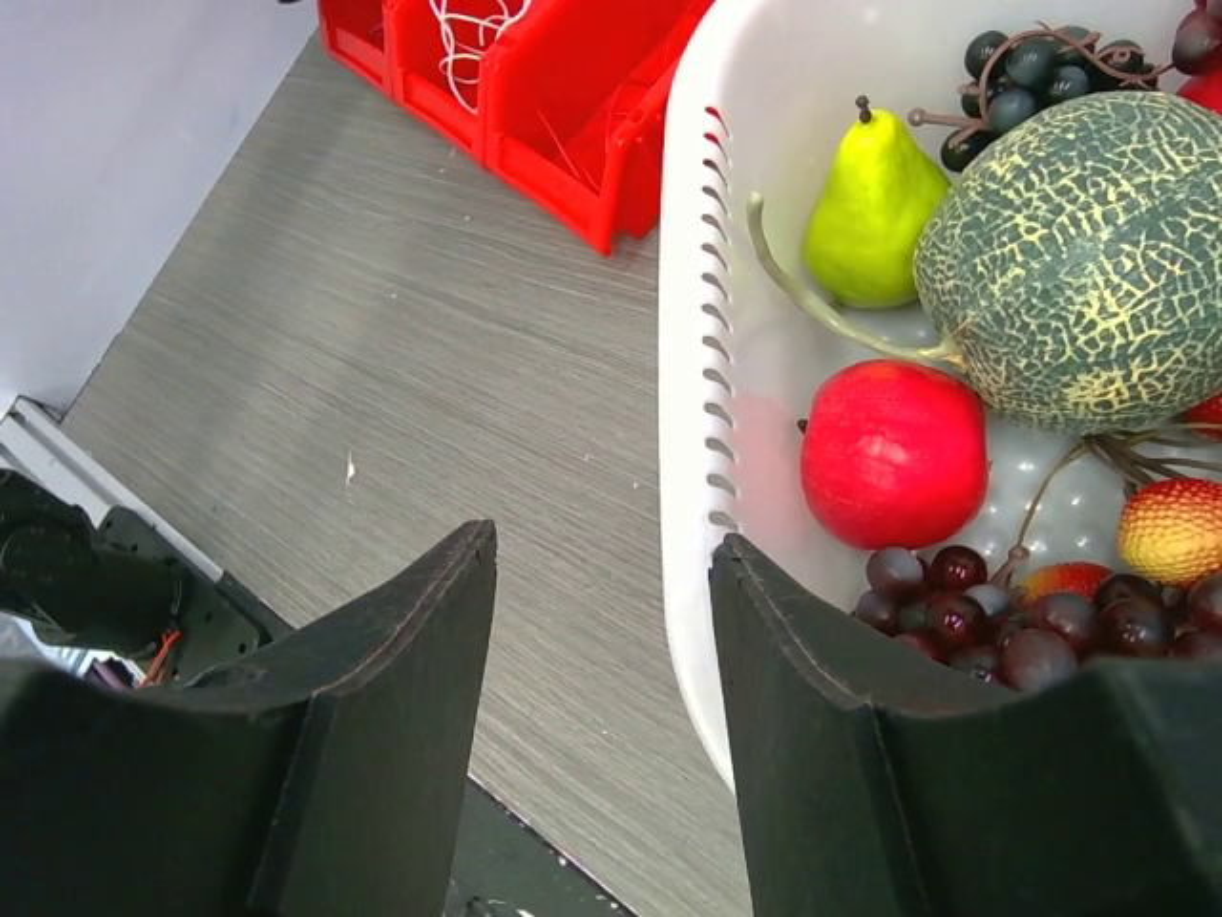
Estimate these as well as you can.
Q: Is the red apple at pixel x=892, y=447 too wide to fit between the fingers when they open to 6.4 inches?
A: No.
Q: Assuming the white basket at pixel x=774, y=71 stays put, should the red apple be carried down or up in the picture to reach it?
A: up
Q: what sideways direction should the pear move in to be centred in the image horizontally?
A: left
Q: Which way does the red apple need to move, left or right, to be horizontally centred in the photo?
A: left
